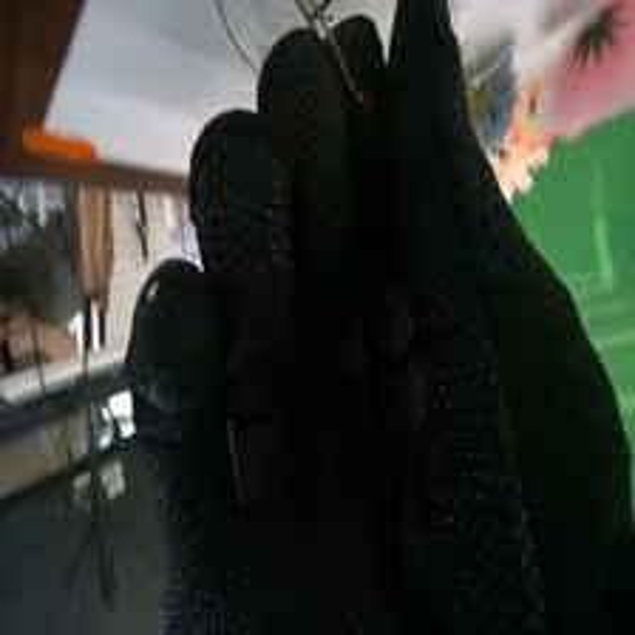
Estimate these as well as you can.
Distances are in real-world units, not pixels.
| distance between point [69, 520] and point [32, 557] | 2 inches. |
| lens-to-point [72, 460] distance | 21 inches. |
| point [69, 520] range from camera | 20 inches. |
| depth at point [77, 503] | 20 inches. |
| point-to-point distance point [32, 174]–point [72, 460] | 21 inches. |
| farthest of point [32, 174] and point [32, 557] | Point [32, 557]. |
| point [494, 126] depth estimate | 6 inches. |
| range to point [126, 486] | 22 inches. |
